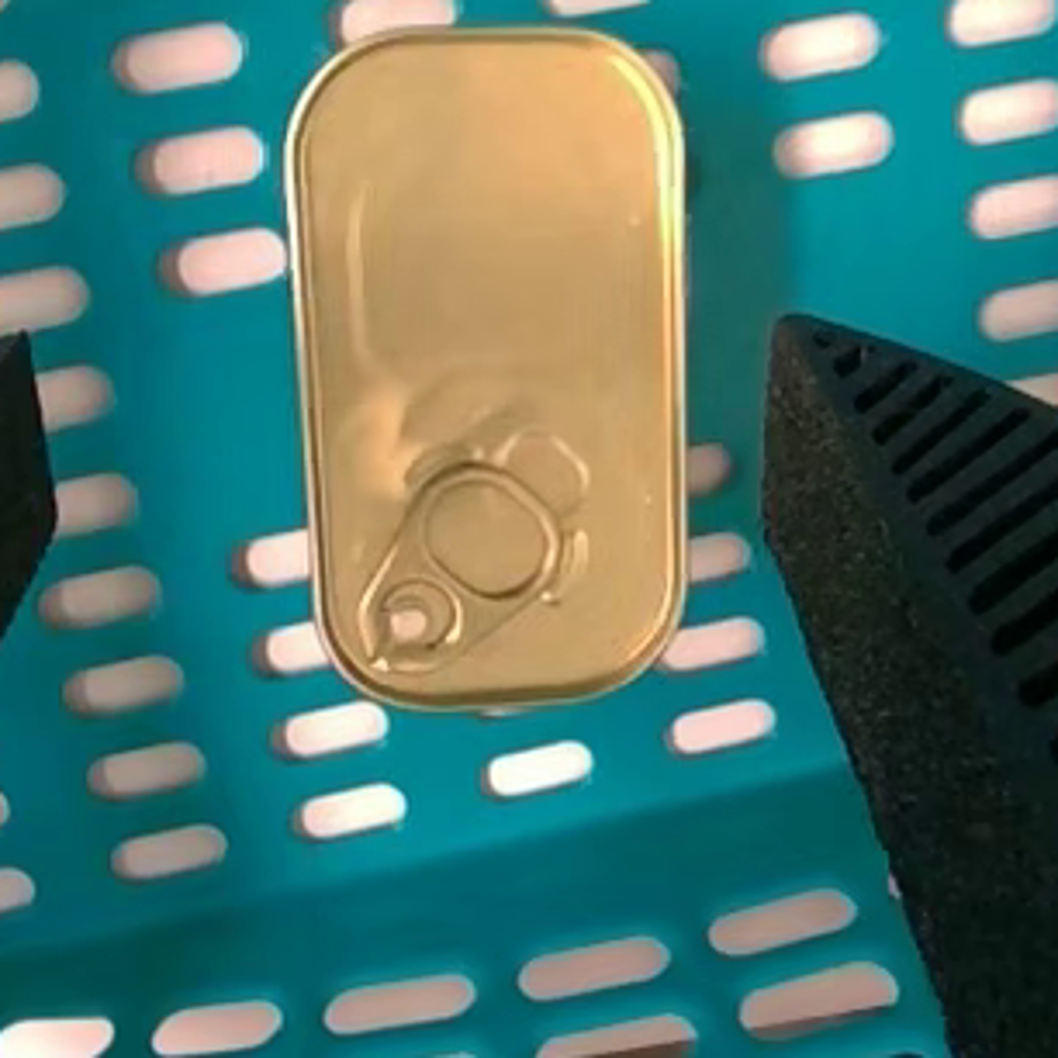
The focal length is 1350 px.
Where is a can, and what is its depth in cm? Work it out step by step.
Position in the image: (489, 319)
Endpoints: (487, 29), (487, 710)
Span in pixels = 710 - 29 = 681 px
Real span ≈ 10.2 cm
Depth = focal length · real span / span in pixels = 1350 · 10.2 / 681 = 20.2 cm
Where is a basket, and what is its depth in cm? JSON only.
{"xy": [921, 267], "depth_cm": 25.6}
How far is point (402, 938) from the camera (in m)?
0.250
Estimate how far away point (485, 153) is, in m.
0.191
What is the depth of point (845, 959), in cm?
22.9
